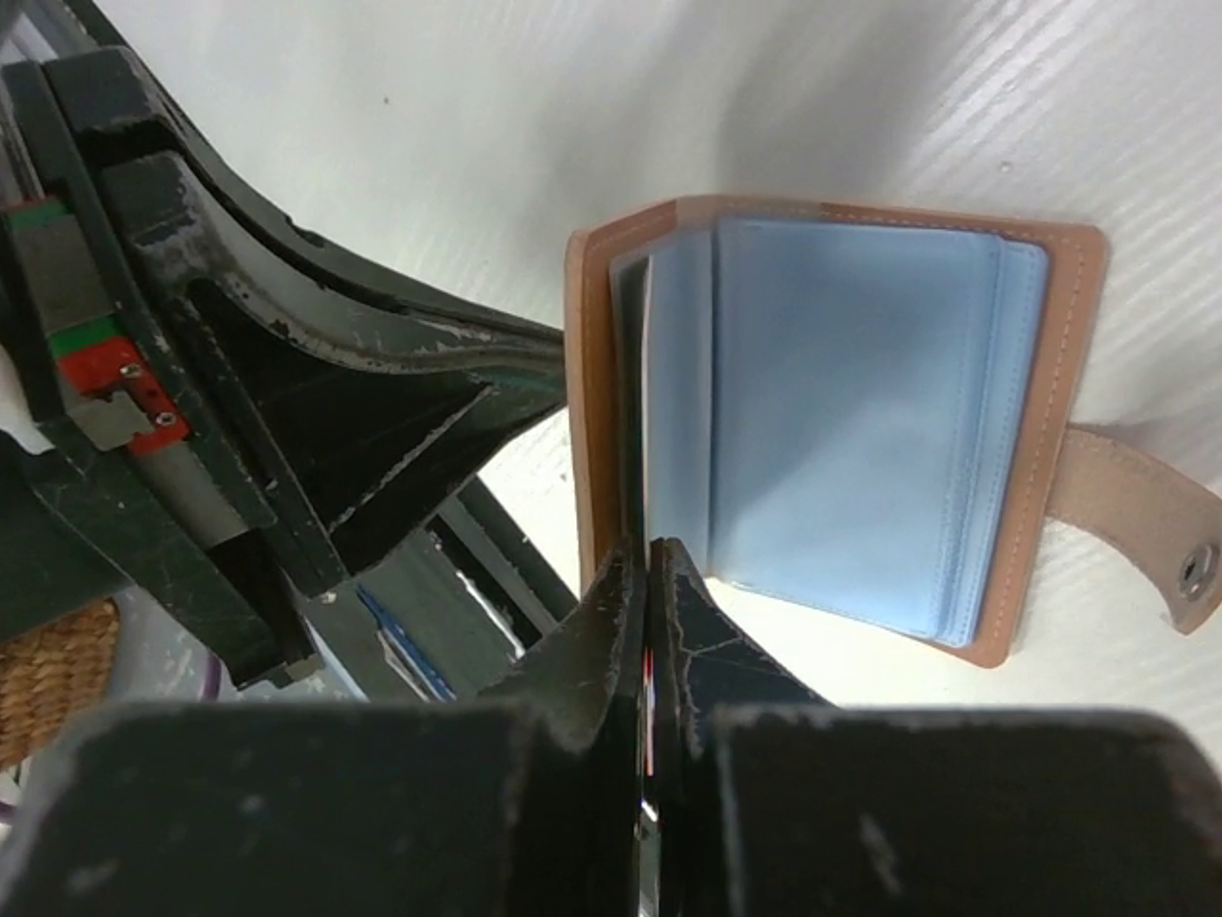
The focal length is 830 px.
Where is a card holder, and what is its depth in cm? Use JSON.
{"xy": [990, 459], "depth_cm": 18.0}
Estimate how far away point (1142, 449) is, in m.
0.167
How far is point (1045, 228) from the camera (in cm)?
16.1
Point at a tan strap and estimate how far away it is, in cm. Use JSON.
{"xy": [1117, 495], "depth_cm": 16.9}
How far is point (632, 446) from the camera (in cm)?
15.4
